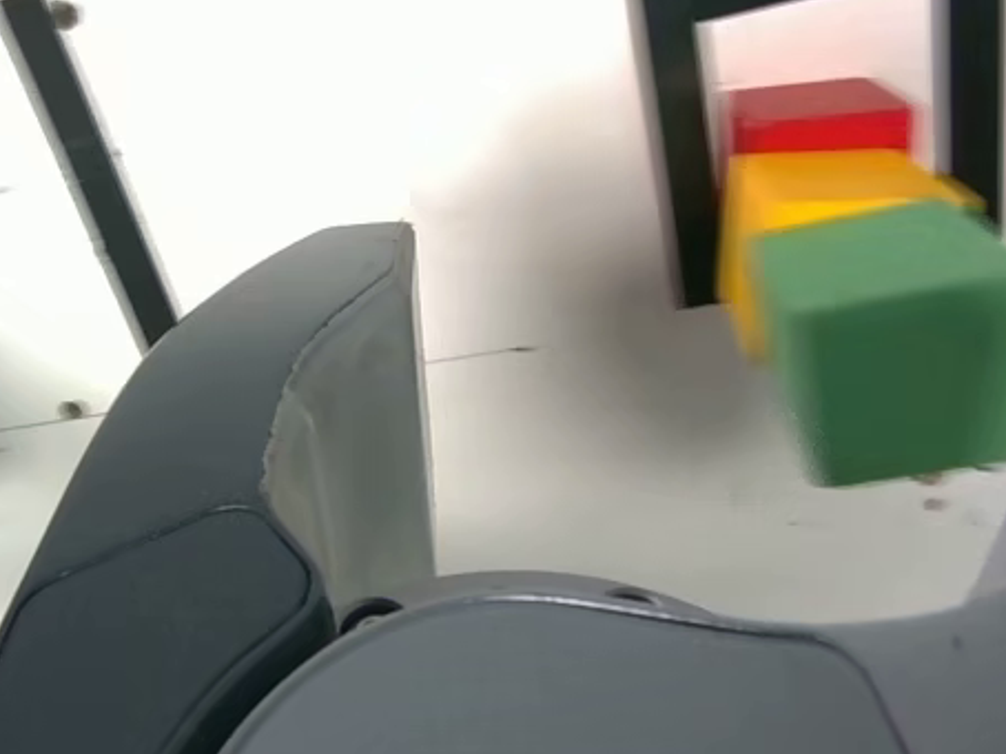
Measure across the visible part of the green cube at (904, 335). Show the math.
True size ≈ 5.3 cm
Opposite edges: (879, 212), (932, 471)
Size in the image = sqrt((932 - 879)^2 + (471 - 212)^2) = 264 px
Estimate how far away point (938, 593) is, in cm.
31.7
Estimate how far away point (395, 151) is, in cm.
27.5
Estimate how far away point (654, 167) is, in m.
0.265
